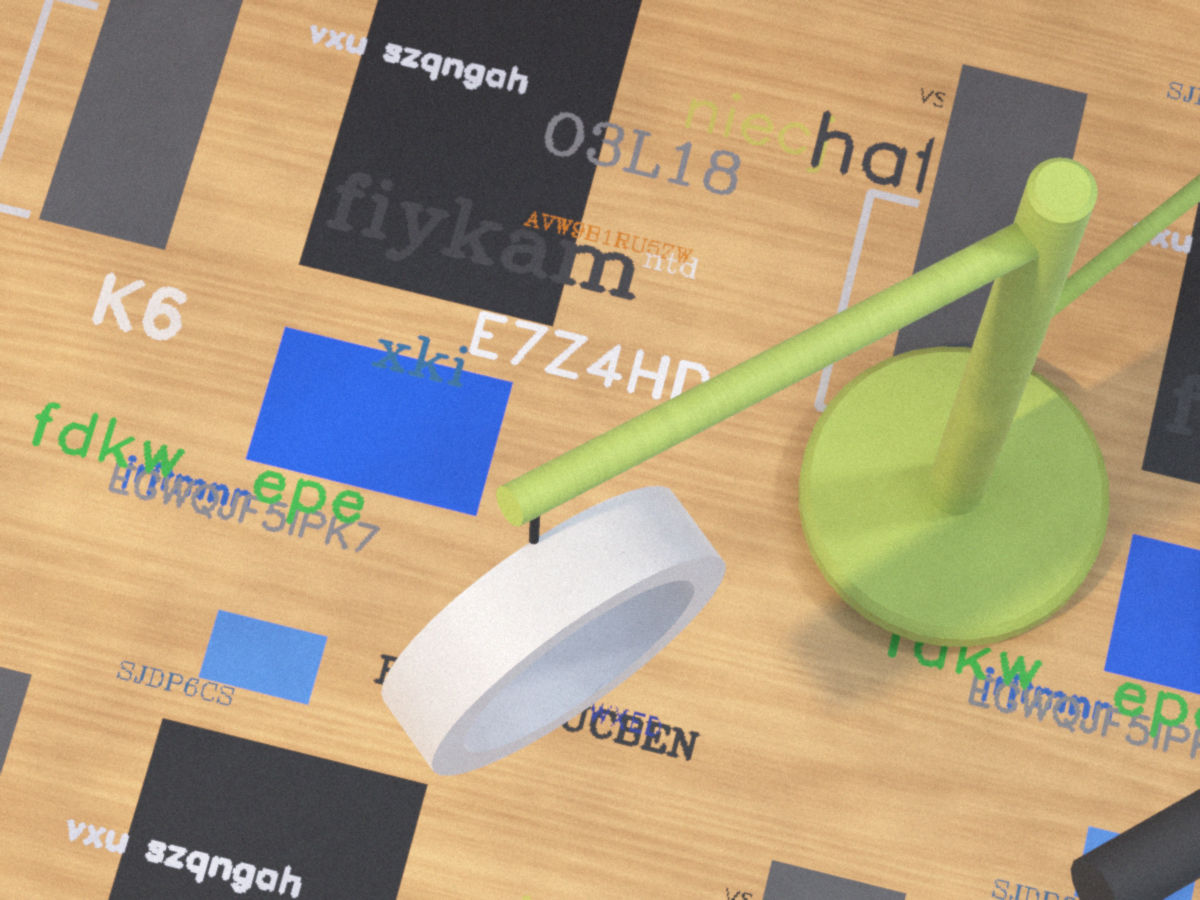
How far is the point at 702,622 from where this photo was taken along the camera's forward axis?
1247 mm

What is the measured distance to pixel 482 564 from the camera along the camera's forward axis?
125.2cm

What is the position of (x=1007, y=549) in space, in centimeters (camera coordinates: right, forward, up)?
(13.1, 124.4, -3.2)

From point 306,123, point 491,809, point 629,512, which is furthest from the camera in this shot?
point 306,123

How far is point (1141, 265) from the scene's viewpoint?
1.294 m

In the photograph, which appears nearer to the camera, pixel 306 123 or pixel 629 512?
pixel 629 512

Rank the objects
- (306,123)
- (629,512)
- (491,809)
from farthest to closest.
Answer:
(306,123), (491,809), (629,512)

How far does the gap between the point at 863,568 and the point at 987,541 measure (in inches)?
1.63

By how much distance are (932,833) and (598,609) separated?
26.0 cm

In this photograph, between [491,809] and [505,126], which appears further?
[505,126]

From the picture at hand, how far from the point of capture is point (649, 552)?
1010 mm

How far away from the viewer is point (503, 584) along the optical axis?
3.283 feet

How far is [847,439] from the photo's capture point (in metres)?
1.255

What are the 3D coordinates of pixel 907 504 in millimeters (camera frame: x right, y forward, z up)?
(100, 1248, -18)

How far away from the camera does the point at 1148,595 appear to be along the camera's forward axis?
4.117 ft

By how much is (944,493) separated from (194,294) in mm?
258

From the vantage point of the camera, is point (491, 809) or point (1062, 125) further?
point (1062, 125)

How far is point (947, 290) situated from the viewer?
1025 millimetres

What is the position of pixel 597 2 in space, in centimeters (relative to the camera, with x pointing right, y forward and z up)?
(-0.1, 132.1, 15.3)

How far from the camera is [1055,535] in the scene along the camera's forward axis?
1.246 metres

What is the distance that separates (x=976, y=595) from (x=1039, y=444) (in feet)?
0.185

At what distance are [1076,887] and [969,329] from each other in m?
0.254

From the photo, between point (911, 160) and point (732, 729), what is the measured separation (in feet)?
0.688
